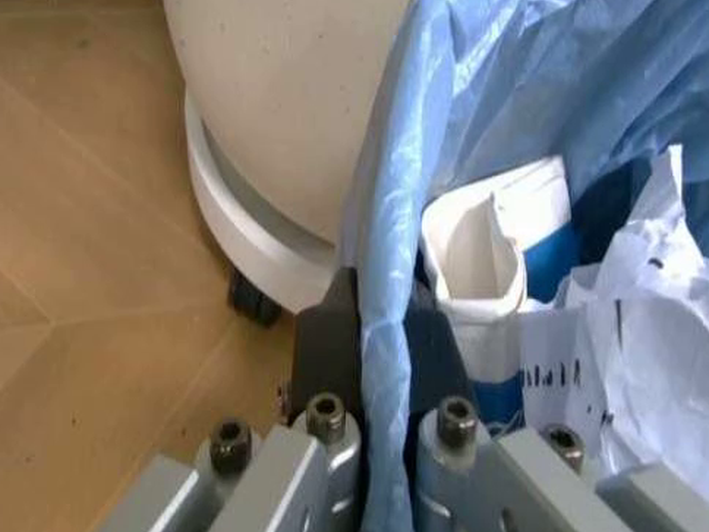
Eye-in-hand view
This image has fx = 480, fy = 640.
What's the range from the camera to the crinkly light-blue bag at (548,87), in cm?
17.8 cm.
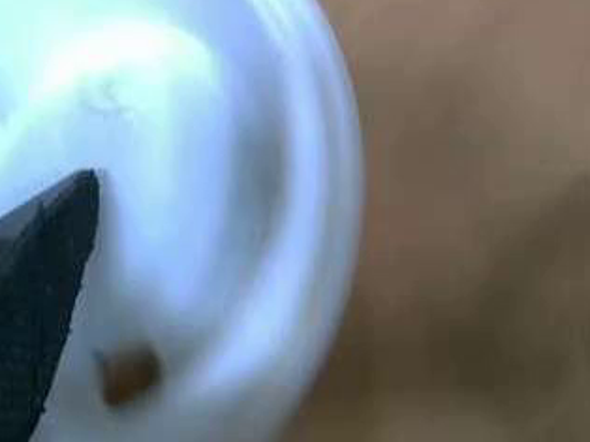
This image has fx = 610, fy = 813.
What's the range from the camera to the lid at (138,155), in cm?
14.9 cm.
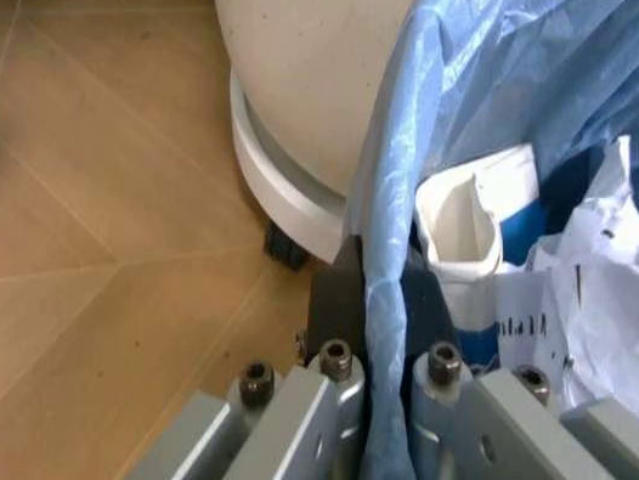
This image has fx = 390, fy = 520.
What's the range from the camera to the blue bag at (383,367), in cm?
9.2 cm.
